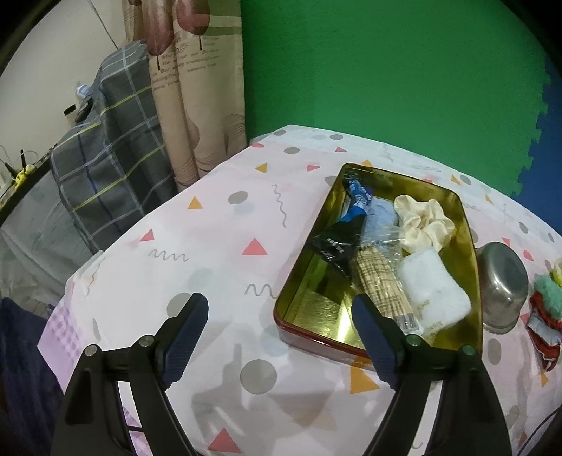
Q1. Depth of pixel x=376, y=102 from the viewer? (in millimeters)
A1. Roughly 377 millimeters.

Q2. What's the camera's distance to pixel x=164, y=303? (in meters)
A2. Roughly 0.201 meters.

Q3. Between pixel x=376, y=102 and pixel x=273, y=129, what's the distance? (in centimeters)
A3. Roughly 31.4 centimeters.

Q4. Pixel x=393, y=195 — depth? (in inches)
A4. Roughly 10.8 inches.

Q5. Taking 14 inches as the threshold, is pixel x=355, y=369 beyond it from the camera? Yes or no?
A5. No.

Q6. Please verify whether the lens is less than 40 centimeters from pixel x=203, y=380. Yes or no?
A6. Yes.

